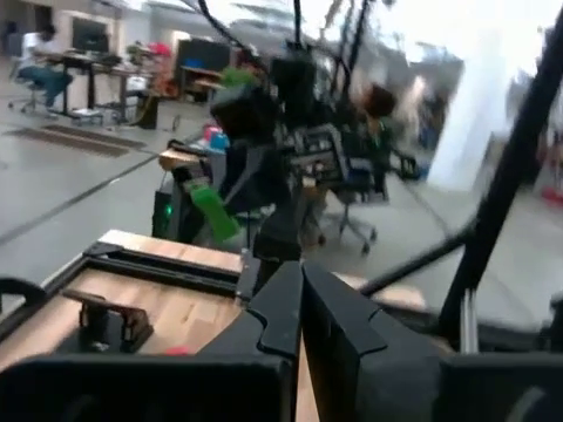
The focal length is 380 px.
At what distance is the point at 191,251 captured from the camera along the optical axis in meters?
0.862

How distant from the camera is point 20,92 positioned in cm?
505.1

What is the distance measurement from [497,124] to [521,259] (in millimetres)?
2075

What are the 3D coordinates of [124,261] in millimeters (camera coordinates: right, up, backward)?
(-318, -103, -759)

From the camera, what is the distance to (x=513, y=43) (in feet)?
15.128

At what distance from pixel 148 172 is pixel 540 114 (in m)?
3.991

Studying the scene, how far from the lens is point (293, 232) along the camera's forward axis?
70.2 centimetres

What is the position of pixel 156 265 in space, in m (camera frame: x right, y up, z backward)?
(-0.258, -0.113, -0.775)

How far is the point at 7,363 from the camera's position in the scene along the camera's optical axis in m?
0.492

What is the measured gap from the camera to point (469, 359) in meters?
0.036

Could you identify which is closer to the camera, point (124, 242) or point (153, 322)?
point (153, 322)

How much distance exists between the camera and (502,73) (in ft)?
15.493

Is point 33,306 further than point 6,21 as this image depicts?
No

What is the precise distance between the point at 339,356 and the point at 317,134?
340mm

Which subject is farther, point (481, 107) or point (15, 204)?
point (481, 107)

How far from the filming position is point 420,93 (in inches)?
193.59

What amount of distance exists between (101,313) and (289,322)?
605mm
